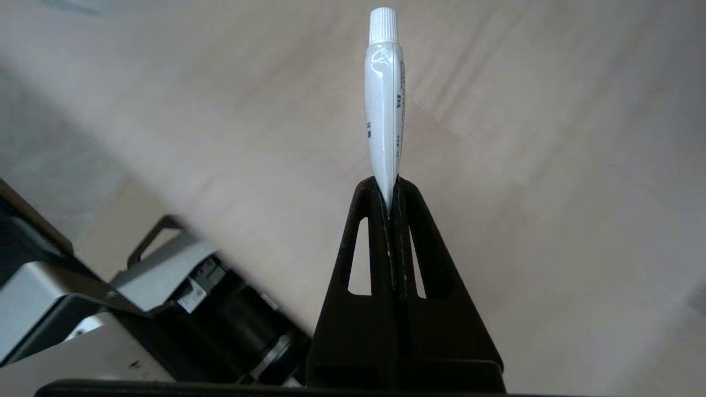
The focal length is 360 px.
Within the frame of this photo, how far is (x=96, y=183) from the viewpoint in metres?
1.097

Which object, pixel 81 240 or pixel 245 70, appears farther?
pixel 81 240

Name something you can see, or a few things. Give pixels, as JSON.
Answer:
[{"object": "tube", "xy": [383, 110]}]

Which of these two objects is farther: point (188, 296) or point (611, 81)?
point (188, 296)

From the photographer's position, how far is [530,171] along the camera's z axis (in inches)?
6.34

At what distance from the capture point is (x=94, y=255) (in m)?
1.032

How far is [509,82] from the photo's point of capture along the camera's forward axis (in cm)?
16.6

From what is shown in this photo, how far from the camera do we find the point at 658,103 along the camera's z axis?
0.506 ft

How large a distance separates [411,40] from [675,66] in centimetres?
11.7

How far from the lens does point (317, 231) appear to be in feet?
0.570

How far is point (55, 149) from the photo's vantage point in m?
1.131

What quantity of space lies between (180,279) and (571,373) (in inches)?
30.39

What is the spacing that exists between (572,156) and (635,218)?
37 millimetres

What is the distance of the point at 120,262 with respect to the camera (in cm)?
105.4

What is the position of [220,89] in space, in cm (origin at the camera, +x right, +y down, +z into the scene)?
(-7.3, -5.9, 18.9)

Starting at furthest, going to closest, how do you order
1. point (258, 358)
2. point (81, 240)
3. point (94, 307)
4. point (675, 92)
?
point (81, 240) → point (258, 358) → point (94, 307) → point (675, 92)

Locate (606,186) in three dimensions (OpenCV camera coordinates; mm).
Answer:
(111, -6, 155)

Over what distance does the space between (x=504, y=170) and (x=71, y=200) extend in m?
1.357
